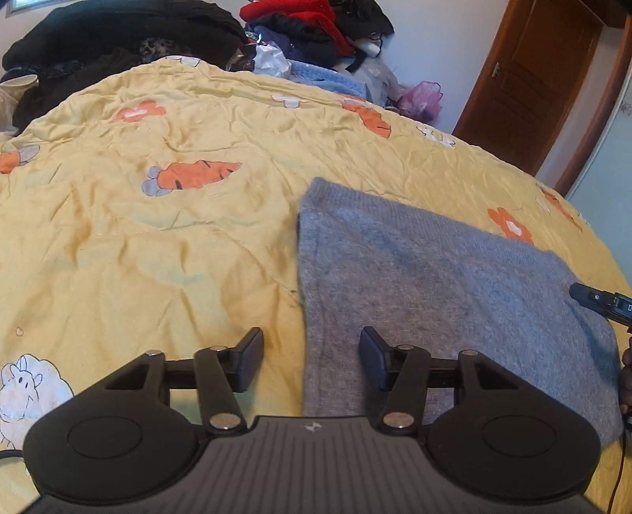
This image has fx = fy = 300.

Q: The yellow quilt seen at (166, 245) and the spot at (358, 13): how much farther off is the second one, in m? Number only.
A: 1.196
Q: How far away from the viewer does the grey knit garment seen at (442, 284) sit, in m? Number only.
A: 0.208
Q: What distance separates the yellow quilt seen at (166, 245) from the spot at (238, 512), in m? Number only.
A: 0.180
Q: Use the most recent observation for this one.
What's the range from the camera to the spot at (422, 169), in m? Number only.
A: 0.415
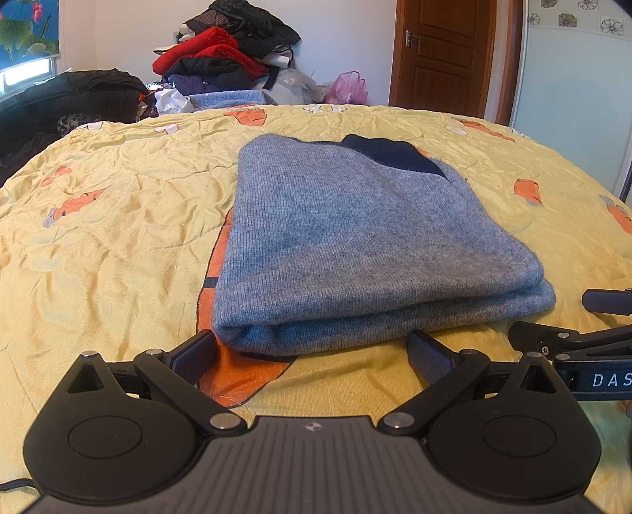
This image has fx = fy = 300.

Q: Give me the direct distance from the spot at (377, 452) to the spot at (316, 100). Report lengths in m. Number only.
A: 2.162
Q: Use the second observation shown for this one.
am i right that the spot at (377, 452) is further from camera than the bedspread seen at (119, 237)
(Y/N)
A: N
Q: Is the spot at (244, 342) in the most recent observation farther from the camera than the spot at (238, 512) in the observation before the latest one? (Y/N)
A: Y
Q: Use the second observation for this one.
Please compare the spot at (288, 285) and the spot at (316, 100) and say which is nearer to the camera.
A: spot at (288, 285)
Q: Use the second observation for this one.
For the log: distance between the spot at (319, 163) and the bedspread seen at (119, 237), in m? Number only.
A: 0.180
